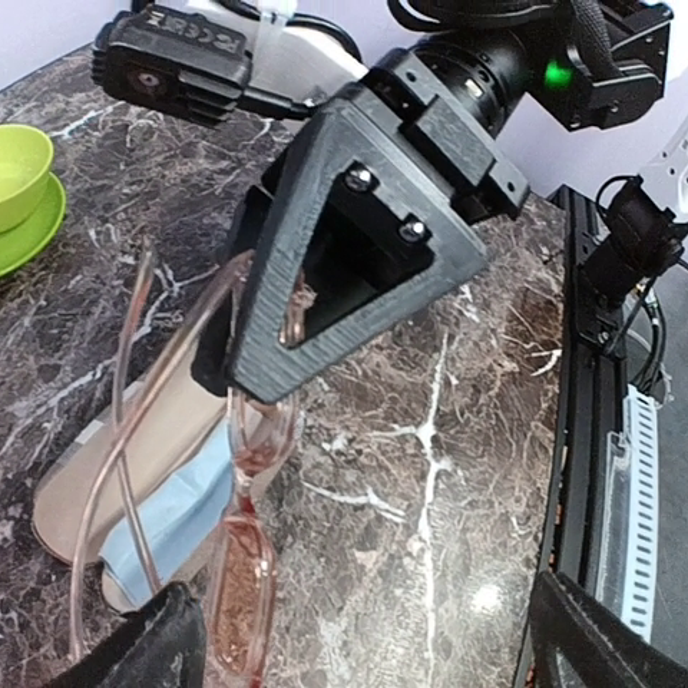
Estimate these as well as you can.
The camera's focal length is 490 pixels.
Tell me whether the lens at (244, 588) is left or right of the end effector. left
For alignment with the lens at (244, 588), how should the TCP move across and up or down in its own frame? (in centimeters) left 3.6 cm, then down 3.3 cm
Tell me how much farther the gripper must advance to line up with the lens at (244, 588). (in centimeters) 2.9 cm
